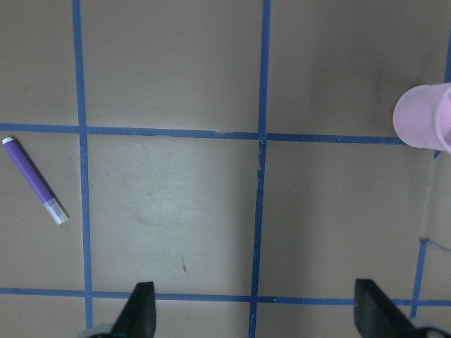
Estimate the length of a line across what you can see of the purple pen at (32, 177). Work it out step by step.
Actual span ~ 13.4 cm
Edge pixels: (6, 138), (63, 222)
Span in the image = sqrt((63 - 6)**2 + (222 - 138)**2) = 102 px
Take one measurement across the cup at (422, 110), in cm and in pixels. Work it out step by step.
Actual span ~ 7.5 cm
Edge pixels: (422, 86), (422, 147)
Span in the image = 147 - 86 = 61 px
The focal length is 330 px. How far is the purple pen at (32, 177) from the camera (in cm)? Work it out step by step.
Depth = focal length * actual span / span in the image = 330 * 13.4 / 102 = 43.4 cm
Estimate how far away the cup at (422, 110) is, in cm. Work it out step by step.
Depth = focal length * actual span / span in the image = 330 * 7.5 / 61 = 40.6 cm
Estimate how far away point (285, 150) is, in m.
0.445
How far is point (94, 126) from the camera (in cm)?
43.5
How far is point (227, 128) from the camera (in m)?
0.438
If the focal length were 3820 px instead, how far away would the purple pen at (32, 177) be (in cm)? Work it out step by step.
Depth = focal length * actual span / span in the image = 3820 * 13.4 / 102 = 501.8 cm
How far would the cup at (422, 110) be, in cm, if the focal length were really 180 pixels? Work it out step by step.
Depth = focal length * actual span / span in the image = 180 * 7.5 / 61 = 22.1 cm
